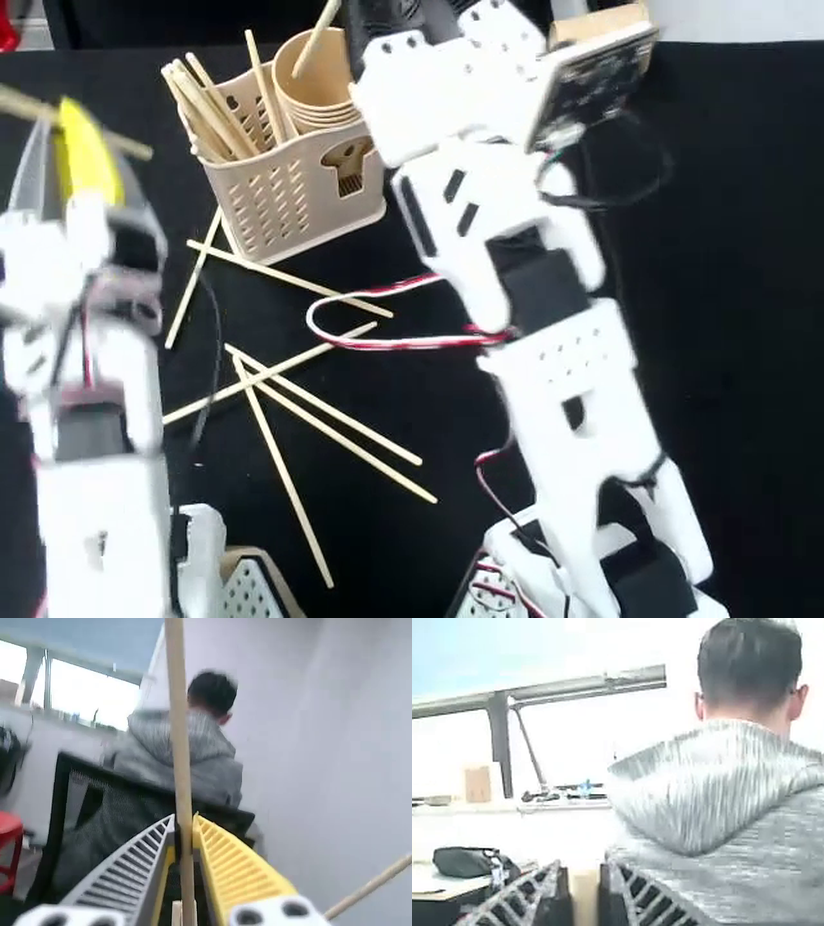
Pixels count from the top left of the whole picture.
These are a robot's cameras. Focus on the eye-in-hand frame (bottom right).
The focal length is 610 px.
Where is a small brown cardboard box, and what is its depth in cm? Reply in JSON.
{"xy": [480, 783], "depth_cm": 259.2}
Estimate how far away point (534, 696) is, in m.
2.509
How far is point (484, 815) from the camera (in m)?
2.585
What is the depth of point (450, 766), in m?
2.699
